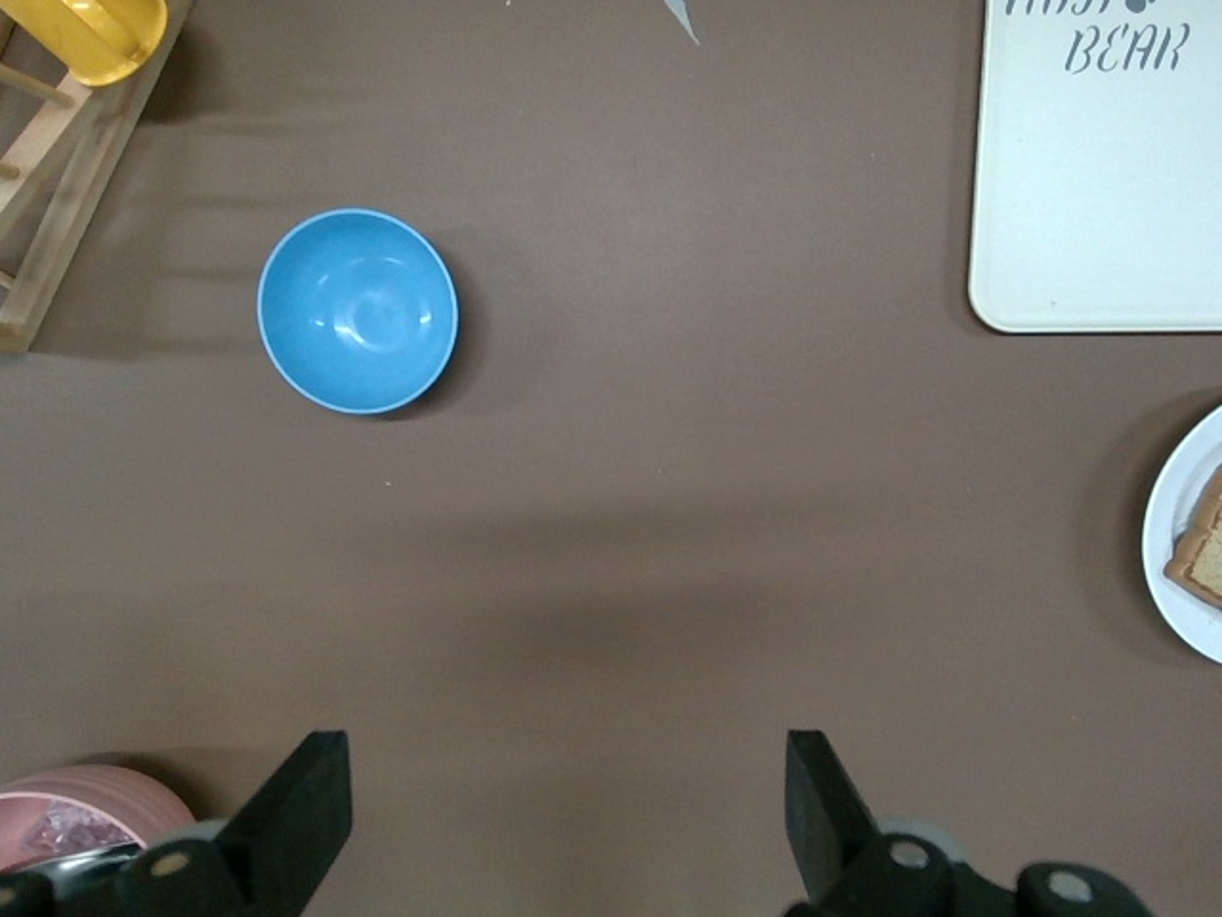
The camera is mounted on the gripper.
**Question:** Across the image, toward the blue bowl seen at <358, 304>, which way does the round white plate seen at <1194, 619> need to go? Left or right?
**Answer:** left

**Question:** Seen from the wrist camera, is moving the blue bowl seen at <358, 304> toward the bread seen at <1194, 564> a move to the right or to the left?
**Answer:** right

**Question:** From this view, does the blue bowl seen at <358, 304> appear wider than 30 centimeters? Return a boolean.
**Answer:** false

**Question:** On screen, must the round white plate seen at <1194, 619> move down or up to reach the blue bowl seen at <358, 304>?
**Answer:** up

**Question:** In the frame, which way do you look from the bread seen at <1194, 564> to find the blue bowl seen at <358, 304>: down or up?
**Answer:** up

